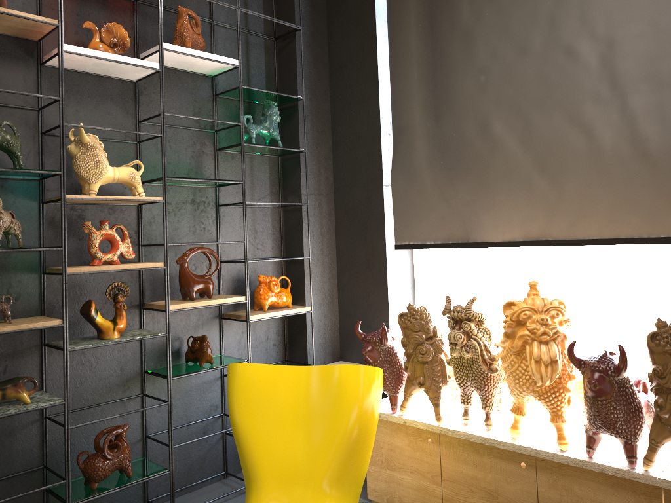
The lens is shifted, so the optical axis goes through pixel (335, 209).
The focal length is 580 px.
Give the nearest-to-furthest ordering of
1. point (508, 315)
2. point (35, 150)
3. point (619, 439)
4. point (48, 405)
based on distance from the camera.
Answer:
point (619, 439)
point (508, 315)
point (48, 405)
point (35, 150)

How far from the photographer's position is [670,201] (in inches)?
99.3

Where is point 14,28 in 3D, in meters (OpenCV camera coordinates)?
(-1.46, -0.82, 2.64)

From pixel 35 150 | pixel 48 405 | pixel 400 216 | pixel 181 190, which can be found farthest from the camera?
pixel 400 216

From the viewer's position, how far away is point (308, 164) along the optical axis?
380 centimetres

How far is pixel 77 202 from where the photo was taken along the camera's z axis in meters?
2.83

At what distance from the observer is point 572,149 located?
281 centimetres

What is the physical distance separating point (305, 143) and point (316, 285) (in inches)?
36.5

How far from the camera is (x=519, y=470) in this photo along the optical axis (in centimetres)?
235

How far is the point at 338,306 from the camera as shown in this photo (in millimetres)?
3910

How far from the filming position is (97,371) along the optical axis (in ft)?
9.55

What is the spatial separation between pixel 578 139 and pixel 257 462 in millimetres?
2049

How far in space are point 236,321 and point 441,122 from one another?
1.70m

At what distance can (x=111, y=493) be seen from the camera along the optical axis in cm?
265

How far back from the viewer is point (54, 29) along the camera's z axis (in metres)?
2.65

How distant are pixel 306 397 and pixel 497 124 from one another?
1736 millimetres

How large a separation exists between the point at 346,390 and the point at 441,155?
162 cm

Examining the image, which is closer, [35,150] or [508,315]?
[508,315]

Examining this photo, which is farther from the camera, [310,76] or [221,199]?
[310,76]

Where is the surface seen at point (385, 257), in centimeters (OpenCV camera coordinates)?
(31, 30, 363)

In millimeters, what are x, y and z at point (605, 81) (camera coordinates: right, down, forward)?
(1268, -601, 2718)

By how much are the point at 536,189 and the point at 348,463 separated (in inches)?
63.8

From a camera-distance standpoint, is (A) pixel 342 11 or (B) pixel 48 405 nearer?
(B) pixel 48 405
